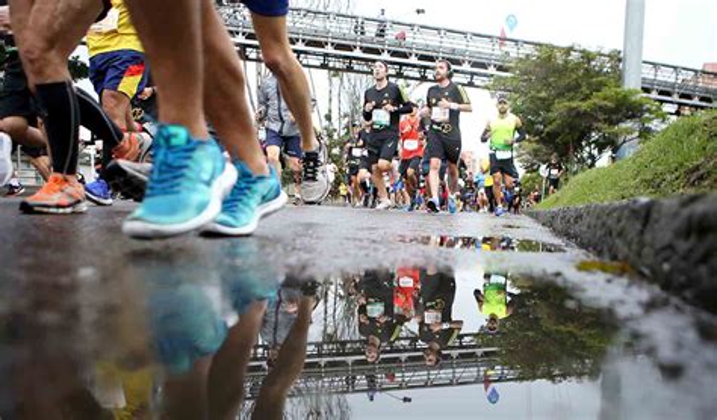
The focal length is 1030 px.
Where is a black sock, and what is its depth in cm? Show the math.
Pixel: (61, 124)
Endpoints: (56, 82), (68, 174)
Size in pixels = √((68 − 56)² + (174 − 82)²) = 93 px
True size ≈ 26.5 cm
Distance = focal length × true size / size in pixels = 1030 × 26.5 / 93 = 293.5 cm
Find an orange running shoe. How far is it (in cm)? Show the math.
Pixel: (56, 197)
Endpoints: (20, 203), (83, 192)
Size in pixels = √((83 − 20)² + (203 − 192)²) = 64 px
True size ≈ 18.0 cm
Distance = focal length × true size / size in pixels = 1030 × 18.0 / 64 = 289.7 cm
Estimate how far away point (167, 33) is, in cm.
210.5
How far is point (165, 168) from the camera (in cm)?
207.7
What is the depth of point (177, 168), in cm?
208.1
